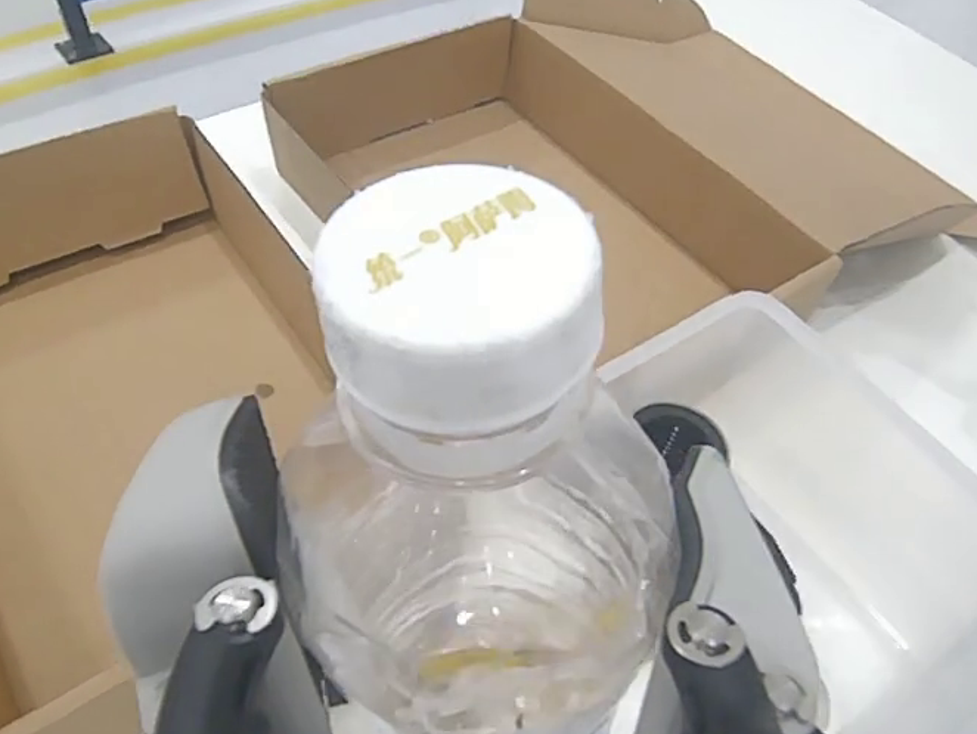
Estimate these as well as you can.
Width of the white ridged cap at pixel (453, 279) please. Reply in plain English.
33 millimeters or so.
Give the depth of the bottle at pixel (480, 519) relative to the camera. Reply in plain English.
It's about 99 millimeters away.
Find the real distance, not the image one, between the white ridged cap at pixel (453, 279) and the bottle at pixel (480, 519). Reply in plain English.
Looks like 34 millimeters.
